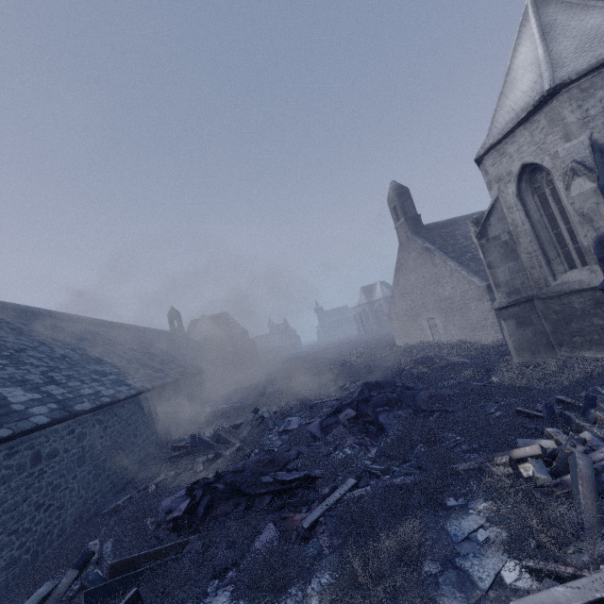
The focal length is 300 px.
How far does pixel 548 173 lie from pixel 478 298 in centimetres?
880

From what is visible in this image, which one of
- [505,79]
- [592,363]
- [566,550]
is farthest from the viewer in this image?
[505,79]

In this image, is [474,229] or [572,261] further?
[474,229]

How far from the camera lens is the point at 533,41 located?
31.5 feet

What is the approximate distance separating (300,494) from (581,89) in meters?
11.8

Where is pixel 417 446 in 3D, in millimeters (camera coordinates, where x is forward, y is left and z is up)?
(6555, -2509, -3144)

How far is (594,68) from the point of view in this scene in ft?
24.8

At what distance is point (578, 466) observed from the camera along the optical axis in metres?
3.90

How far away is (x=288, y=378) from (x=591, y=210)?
21.7 meters

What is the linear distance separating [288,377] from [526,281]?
1899cm

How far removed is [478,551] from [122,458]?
11268 mm

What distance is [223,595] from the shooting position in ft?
13.3

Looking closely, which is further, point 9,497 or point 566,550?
point 9,497

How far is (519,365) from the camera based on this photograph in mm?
10016

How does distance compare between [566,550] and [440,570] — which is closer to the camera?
[566,550]

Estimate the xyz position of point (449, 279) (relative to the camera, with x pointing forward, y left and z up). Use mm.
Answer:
(19031, -9307, 1398)

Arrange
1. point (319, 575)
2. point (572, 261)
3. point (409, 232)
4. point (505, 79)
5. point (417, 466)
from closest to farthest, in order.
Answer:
point (319, 575) < point (417, 466) < point (572, 261) < point (505, 79) < point (409, 232)

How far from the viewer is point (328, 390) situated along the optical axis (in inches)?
620

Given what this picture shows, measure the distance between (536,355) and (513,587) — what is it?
29.0 ft

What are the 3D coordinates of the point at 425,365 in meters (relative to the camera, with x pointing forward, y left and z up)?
(13.23, -5.40, -2.79)

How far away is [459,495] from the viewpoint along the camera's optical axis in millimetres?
4609

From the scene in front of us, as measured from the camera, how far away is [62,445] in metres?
8.05

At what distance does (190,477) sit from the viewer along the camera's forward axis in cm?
809
